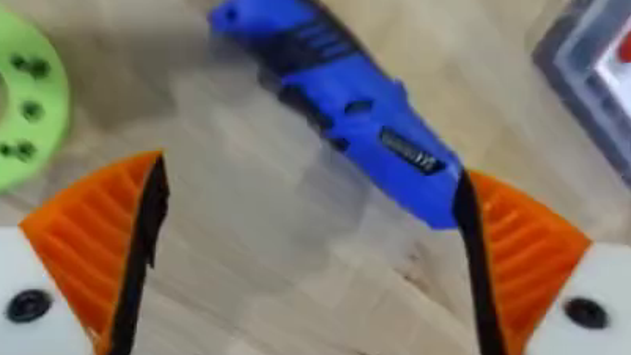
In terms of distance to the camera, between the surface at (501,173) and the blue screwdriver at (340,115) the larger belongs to the surface at (501,173).
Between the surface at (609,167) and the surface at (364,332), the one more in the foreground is the surface at (364,332).
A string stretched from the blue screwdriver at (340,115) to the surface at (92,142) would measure 13.3 cm.
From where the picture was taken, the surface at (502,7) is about 39.5 cm away.
